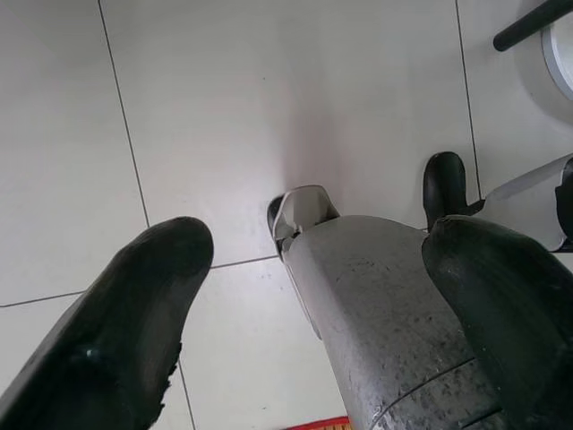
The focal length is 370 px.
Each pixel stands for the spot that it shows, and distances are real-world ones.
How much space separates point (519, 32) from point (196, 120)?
0.538 metres

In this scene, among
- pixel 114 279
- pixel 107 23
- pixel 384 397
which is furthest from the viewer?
pixel 107 23

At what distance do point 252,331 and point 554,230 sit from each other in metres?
0.473

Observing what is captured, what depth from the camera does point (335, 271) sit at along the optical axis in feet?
0.499

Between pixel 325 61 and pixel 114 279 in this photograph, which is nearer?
pixel 114 279

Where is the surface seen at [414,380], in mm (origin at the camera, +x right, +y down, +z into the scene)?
(32, 43, 93)

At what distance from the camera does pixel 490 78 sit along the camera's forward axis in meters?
0.607

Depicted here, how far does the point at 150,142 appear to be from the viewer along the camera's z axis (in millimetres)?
591

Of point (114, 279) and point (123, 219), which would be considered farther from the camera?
point (123, 219)

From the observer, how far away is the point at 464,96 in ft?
1.990

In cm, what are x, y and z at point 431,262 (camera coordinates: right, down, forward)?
(3.8, 1.3, 9.8)

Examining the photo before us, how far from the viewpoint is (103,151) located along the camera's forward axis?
1.926 feet

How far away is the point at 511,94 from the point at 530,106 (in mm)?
38

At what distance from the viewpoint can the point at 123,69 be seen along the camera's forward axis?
0.581m

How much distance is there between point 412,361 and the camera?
0.098 meters

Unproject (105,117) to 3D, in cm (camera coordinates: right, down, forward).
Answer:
(-30.0, -15.5, 58.3)

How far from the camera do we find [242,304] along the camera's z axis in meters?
0.633

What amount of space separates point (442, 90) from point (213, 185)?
1.356ft

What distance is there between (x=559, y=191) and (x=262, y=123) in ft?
1.356

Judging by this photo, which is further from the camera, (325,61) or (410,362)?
(325,61)

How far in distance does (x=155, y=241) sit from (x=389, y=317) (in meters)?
0.074

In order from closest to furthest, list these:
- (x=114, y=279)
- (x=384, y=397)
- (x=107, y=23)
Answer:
(x=114, y=279)
(x=384, y=397)
(x=107, y=23)

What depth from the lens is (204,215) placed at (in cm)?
60.0
